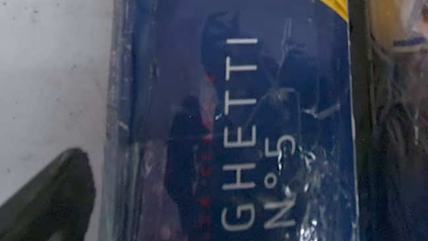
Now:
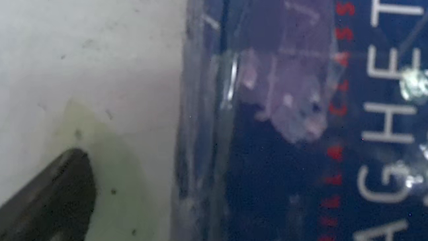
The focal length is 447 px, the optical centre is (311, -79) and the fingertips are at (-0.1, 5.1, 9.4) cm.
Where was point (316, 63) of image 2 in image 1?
[191, 144]
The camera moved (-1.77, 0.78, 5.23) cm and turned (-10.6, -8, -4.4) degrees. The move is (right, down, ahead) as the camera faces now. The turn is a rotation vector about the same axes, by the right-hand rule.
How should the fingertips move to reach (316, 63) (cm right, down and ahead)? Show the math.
Same point in image 1: (191, 144)
Lens distortion: small
Corrected for the turn = (191, 144) rotated by (10.6, 8, 4.4) degrees = (250, 37)
Shift in x = 250 - 316 = -66 px
Pixels from centre = 250 - 311 = -61 px
Depth = (focal length * move right - pixels from centre * move ahead) / shift = (447 * (-1.77) - (-61) * 5.23) / (-66) = (-791.19 - (-319.03)) / (-66) = -472.16 / (-66) = 7.2 cm
Right of the camera ≈ 0.1 cm
Down from the camera ≈ 2.1 cm
From the fingertips = (right, down, depth) - fingertips = (0.1, 2.1, 7.2) - (-0.1, 5.1, 9.4) = (0.2, -3.0, -2.2) cm
Would closing now pinch that exact spot? no
